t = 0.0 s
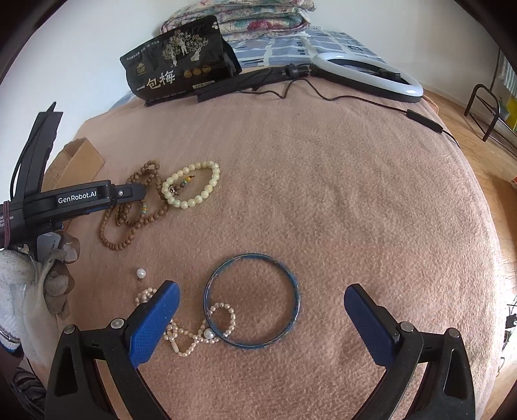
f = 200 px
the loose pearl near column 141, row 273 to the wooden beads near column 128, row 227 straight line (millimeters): 64
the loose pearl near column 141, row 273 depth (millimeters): 151
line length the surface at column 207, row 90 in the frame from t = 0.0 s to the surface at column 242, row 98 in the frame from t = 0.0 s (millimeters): 65
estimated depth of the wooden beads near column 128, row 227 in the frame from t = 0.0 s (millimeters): 184
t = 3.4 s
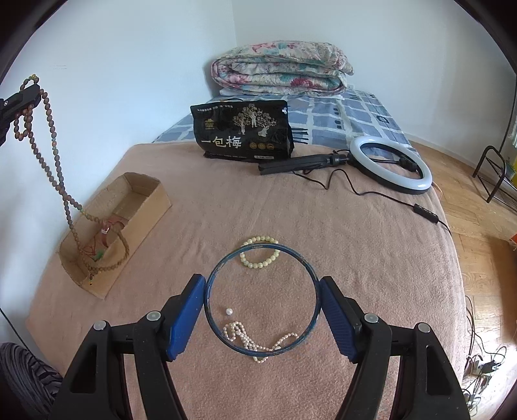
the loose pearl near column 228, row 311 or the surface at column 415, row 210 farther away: surface at column 415, row 210
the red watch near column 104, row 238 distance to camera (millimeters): 287
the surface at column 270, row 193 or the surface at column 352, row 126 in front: surface at column 270, row 193
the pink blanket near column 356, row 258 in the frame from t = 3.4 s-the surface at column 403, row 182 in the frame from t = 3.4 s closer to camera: pink blanket near column 356, row 258 in the frame from t = 3.4 s
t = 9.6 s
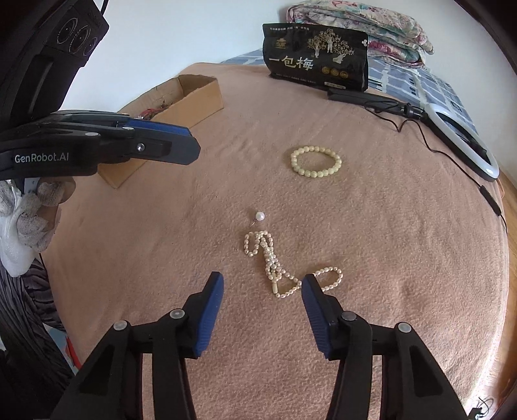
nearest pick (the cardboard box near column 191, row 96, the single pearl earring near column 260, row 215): single pearl earring
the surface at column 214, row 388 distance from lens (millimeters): 126
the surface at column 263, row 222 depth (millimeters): 199
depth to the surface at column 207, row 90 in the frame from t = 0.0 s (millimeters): 275
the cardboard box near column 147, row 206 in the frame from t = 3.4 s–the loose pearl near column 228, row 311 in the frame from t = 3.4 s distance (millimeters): 237
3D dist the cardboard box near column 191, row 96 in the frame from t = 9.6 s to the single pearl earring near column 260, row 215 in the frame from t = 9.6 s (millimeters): 233
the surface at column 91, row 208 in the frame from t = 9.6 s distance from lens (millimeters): 250
